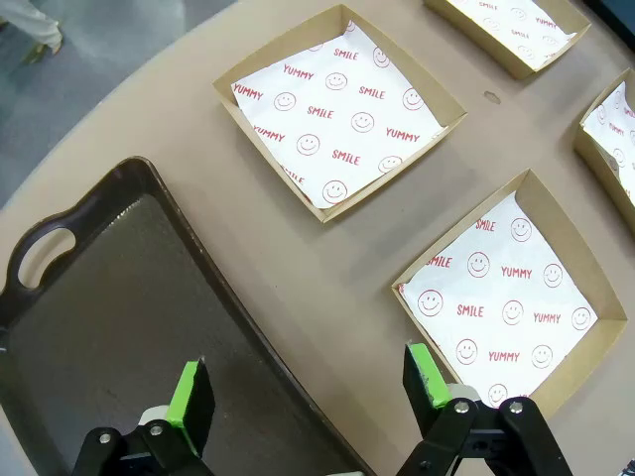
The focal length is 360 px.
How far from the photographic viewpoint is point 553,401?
0.649ft

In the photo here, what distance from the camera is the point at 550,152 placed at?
24.5 cm

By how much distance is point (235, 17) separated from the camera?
29.8 cm

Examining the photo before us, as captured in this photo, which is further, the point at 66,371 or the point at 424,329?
the point at 66,371

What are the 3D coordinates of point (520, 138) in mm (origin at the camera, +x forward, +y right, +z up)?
(250, 165, 84)

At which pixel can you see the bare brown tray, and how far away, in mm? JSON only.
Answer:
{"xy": [99, 327], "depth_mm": 253}

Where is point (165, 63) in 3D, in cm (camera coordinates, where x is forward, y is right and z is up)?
(29.6, -14.6, 17.3)

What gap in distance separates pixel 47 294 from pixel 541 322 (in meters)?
0.419

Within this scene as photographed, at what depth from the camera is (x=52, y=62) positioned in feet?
3.915

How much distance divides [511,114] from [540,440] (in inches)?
10.33

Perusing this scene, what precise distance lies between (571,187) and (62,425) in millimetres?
492

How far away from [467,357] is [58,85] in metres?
1.720

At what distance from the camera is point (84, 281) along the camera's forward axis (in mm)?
262

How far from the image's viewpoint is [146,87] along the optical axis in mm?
293

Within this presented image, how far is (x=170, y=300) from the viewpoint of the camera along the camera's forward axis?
0.250m

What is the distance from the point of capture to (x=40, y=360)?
254 millimetres
